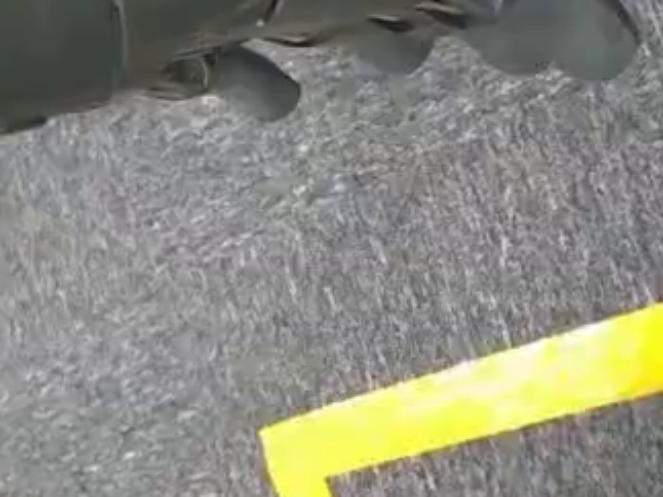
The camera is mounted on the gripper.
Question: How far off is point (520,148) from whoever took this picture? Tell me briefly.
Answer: Around 64.0 centimeters.

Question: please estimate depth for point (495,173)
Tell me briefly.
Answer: 65.2 centimeters.

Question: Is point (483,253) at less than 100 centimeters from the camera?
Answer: Yes.

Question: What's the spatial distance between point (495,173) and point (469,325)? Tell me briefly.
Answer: That's roughly 11.5 centimeters.

